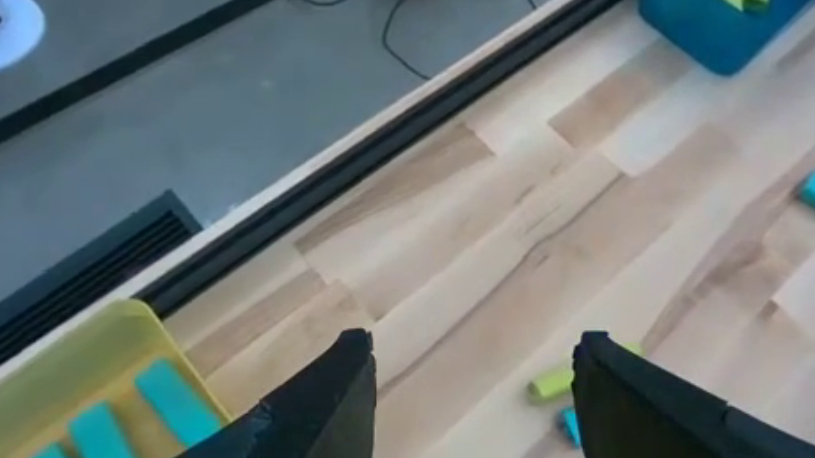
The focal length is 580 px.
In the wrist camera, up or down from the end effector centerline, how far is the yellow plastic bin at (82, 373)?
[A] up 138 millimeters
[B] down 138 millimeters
[B]
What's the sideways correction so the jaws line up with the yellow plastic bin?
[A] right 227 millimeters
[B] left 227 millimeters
[B]
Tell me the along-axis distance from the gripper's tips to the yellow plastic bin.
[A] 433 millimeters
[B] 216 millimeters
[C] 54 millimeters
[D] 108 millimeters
[B]
